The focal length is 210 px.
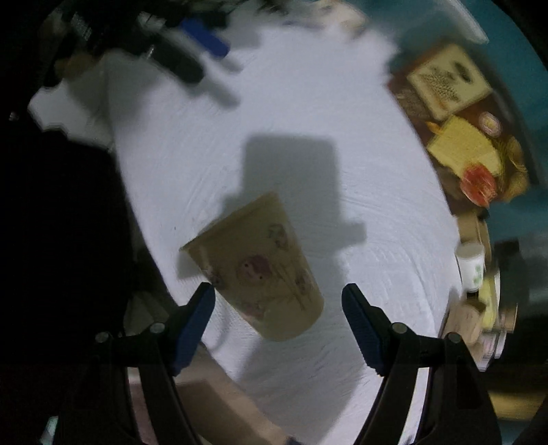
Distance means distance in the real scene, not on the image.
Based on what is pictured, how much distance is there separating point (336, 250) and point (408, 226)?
0.136m

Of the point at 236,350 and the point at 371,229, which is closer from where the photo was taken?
the point at 236,350

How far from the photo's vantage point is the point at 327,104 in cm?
23.4

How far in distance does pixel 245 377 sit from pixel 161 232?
13.8 centimetres

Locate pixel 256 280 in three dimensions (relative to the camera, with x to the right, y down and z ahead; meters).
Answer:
(-0.011, 0.027, 0.107)

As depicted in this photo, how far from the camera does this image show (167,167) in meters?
0.153

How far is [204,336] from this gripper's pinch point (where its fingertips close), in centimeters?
7.5

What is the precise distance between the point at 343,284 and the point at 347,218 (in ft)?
0.224

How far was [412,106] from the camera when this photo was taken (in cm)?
30.8

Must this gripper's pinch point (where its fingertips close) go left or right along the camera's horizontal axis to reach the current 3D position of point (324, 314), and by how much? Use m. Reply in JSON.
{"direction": "right", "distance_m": 0.043}

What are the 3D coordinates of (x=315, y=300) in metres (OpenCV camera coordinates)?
(0.024, 0.044, 0.124)

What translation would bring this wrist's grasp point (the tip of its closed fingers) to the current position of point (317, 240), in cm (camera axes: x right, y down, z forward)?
(3.7, -2.6, 6.2)

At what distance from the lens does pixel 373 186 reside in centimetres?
23.4

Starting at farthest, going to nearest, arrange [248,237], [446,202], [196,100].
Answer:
[446,202]
[196,100]
[248,237]

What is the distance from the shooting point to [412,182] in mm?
275

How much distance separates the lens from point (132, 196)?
0.139 metres

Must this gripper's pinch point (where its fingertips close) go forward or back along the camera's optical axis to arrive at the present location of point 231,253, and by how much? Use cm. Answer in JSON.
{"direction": "back", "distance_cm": 2.7}

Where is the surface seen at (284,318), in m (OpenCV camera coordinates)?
(0.004, 0.052, 0.115)

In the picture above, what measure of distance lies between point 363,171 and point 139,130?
0.247 metres

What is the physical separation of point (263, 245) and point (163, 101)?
17.9cm

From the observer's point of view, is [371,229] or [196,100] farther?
[371,229]

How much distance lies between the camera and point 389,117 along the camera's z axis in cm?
29.3

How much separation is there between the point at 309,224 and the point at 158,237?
13.0 centimetres

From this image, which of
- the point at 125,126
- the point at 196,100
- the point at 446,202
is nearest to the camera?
the point at 125,126

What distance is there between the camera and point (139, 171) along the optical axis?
14.3 cm

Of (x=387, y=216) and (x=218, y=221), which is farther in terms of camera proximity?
(x=387, y=216)

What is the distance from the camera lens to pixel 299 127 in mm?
208
